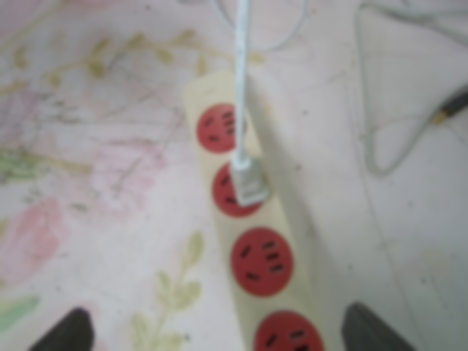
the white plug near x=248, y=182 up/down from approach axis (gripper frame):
0.7 cm up
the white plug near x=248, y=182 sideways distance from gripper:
1.9 cm to the right
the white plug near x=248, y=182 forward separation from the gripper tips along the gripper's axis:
7.6 cm
